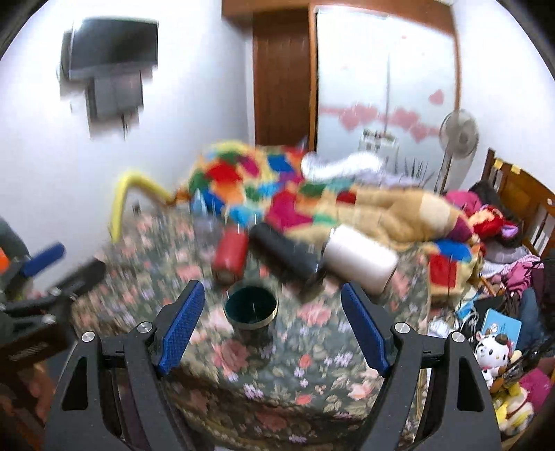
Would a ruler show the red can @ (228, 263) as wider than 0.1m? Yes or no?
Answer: no
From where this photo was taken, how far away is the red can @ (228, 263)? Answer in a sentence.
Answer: Seen from the camera, the red can @ (228, 263) lies at a depth of 0.369m.
